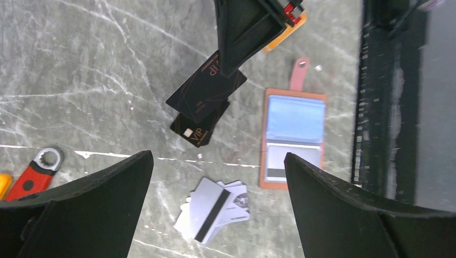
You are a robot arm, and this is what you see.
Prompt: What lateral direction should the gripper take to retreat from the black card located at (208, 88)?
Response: right

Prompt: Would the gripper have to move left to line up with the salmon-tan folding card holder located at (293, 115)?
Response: nope

